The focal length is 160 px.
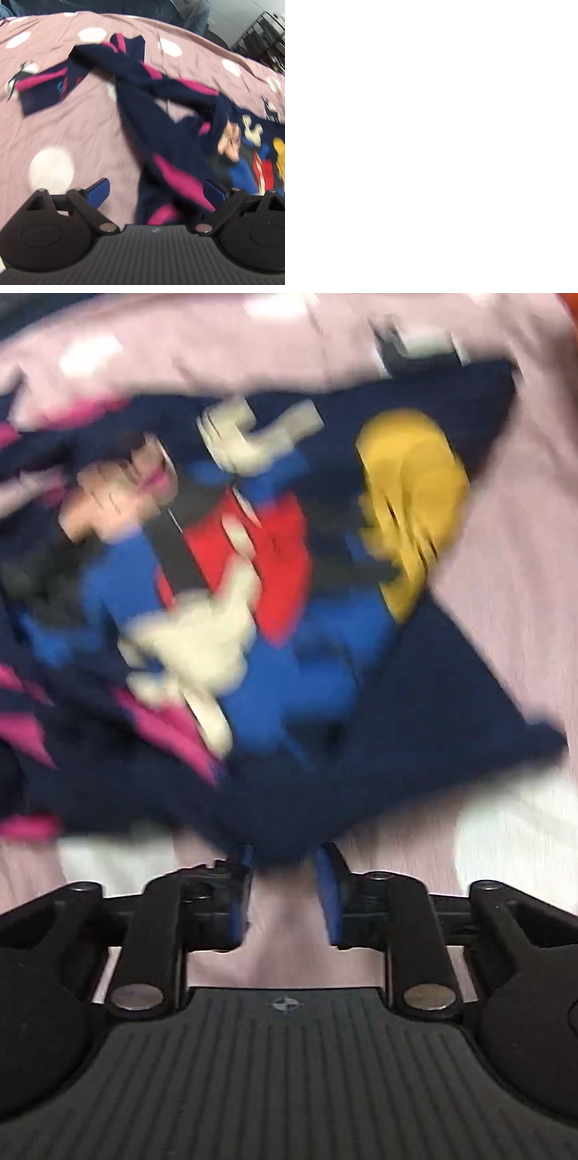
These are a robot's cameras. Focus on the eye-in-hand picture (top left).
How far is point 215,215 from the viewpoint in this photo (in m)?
0.067

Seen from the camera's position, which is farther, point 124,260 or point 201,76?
point 201,76

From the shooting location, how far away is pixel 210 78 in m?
0.345

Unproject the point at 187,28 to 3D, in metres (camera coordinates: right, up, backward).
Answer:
(0.231, 0.626, -0.708)

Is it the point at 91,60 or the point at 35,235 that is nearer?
the point at 35,235

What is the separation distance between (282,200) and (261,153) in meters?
0.278

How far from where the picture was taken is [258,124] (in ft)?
1.029

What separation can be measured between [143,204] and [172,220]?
0.150 feet

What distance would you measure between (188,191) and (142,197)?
0.059 m

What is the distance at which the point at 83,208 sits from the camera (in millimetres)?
76

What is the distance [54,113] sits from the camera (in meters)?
0.222

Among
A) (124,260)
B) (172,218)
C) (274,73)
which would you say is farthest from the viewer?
(274,73)

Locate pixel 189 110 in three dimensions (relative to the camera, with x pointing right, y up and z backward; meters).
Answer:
(0.087, 0.059, -0.289)

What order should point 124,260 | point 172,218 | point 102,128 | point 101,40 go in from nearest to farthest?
point 124,260, point 172,218, point 102,128, point 101,40

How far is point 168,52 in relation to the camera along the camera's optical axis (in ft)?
1.121

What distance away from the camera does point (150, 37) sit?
348 mm

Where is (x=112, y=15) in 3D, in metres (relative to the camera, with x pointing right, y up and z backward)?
(-0.092, 0.355, -0.351)

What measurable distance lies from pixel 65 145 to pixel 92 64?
160 millimetres

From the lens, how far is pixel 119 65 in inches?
10.69

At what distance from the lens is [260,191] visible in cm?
24.9

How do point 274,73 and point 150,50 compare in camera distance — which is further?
point 274,73

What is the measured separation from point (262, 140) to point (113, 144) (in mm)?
318

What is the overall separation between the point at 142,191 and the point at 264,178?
10.08 inches
